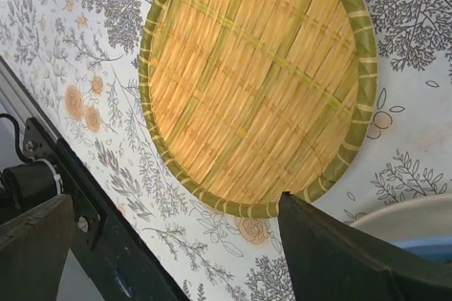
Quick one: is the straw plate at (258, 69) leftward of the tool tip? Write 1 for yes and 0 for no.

0

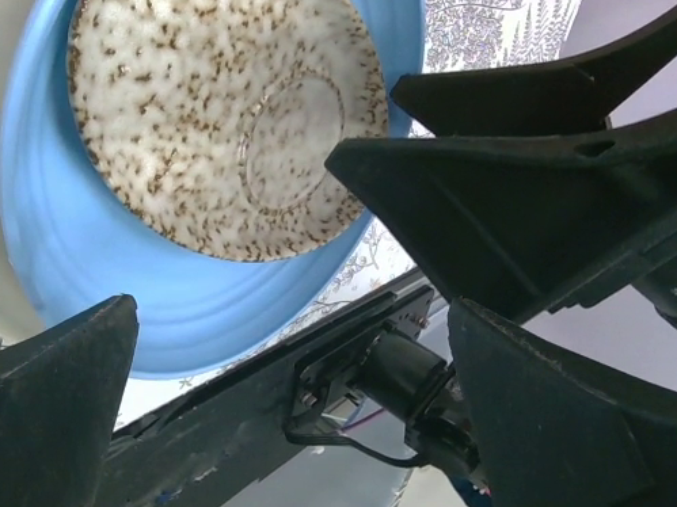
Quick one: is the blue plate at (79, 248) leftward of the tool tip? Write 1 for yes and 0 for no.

1

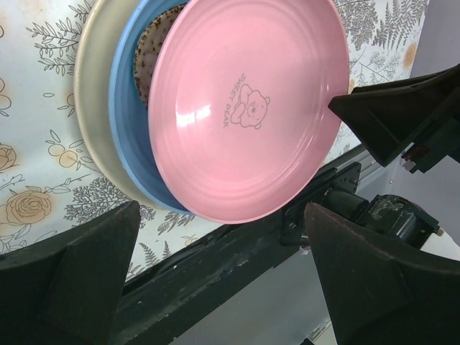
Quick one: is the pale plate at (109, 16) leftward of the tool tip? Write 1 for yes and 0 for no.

1

